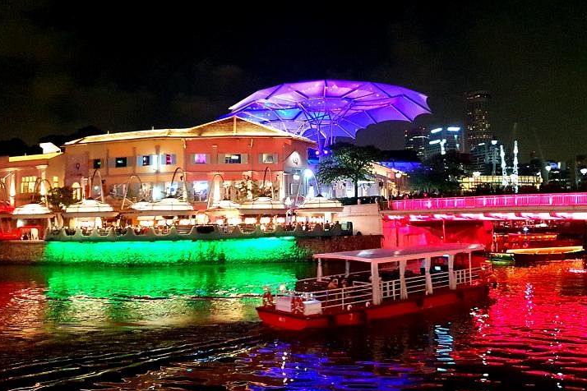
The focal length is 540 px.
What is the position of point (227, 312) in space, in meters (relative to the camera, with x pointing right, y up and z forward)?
(-3.28, -5.80, 26.96)

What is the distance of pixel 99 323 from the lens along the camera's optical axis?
2495 cm

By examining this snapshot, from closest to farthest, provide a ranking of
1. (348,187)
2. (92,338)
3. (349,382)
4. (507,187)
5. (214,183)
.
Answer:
1. (349,382)
2. (92,338)
3. (507,187)
4. (214,183)
5. (348,187)

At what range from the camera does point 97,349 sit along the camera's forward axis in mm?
19762

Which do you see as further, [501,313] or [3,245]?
[3,245]

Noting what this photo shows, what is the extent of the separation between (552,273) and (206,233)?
31.4 meters

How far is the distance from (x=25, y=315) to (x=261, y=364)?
631 inches

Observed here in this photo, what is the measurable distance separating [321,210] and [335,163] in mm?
15465

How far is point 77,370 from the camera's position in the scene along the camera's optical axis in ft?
55.4

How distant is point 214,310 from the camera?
27722 mm

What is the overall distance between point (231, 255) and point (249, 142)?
62.3 ft

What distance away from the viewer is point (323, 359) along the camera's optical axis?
18.4 m

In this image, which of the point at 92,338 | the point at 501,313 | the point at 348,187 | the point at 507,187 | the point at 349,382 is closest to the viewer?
the point at 349,382

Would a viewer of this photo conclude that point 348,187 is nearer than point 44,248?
No

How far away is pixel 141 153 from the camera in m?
69.8

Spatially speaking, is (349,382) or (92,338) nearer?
(349,382)

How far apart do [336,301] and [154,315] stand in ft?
29.1

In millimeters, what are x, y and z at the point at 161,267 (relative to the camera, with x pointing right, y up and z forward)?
(-12548, -6845, 51937)

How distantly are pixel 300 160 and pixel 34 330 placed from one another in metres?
50.5

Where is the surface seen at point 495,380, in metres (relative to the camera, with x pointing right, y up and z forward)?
(5.86, -5.38, 15.64)

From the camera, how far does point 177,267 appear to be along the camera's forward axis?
51.8 m

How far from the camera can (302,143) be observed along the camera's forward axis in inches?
2864

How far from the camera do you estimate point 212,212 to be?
205 ft
